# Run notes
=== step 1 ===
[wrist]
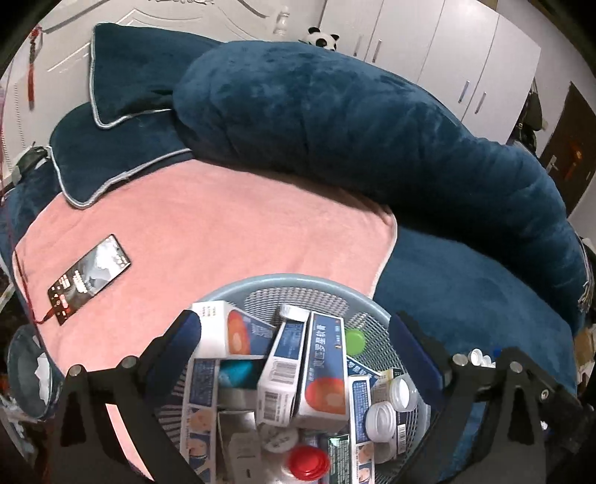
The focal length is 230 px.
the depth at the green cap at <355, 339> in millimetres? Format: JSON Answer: {"value_mm": 234}
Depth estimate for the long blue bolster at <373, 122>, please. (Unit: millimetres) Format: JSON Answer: {"value_mm": 371}
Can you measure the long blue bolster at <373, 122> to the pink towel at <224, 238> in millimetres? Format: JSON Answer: {"value_mm": 338}
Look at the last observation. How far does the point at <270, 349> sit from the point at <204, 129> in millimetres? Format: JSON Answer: {"value_mm": 472}
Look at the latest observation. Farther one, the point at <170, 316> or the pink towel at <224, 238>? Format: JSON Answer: {"value": "pink towel at <224, 238>"}
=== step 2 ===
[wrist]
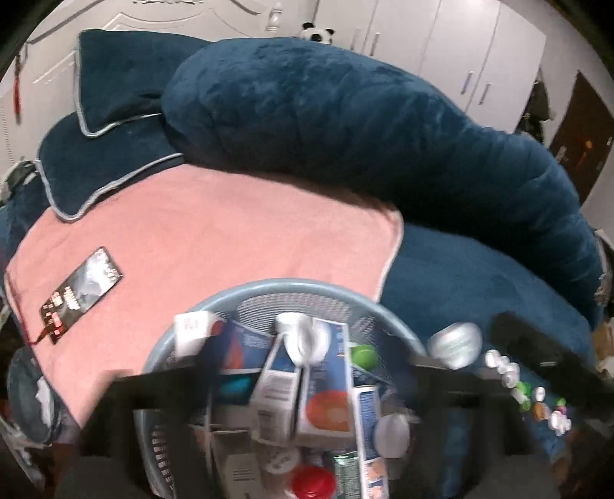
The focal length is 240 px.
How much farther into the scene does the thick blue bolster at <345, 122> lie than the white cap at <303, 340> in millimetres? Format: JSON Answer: {"value_mm": 176}
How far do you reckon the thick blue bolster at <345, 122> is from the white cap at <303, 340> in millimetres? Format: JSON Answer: {"value_mm": 360}
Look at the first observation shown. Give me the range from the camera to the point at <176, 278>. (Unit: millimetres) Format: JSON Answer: {"value_mm": 274}
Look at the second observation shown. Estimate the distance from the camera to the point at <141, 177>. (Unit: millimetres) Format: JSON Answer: {"value_mm": 366}
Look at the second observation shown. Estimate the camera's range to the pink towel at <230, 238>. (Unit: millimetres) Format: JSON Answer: {"value_mm": 340}
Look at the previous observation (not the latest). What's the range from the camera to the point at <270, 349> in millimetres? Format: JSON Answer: {"value_mm": 174}
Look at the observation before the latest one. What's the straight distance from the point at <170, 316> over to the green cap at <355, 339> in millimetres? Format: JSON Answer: {"value_mm": 218}
